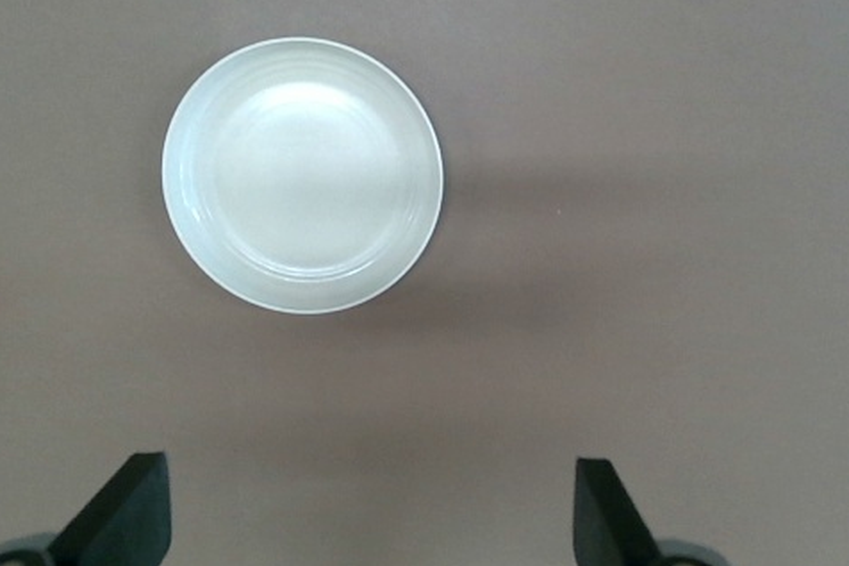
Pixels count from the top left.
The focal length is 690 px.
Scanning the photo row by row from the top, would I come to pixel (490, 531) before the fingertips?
no
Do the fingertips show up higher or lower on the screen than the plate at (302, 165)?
lower
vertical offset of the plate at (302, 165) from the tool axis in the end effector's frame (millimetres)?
up: 60
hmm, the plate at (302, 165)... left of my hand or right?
left
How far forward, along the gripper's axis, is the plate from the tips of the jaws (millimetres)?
356
